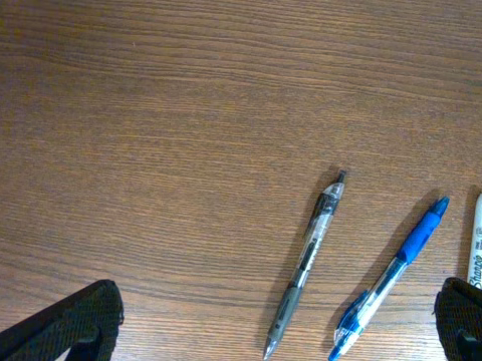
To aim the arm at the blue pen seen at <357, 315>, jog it 5.3 cm right and 11.5 cm down.
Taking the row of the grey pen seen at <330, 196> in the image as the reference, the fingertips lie below it.
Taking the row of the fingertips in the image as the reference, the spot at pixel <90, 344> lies below it.
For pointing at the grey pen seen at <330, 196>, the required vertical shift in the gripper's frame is down.
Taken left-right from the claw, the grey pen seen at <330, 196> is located 3.4 cm right.
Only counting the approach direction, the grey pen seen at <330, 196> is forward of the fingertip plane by 13.4 cm.
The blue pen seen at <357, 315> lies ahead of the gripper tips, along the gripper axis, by 9.4 cm.
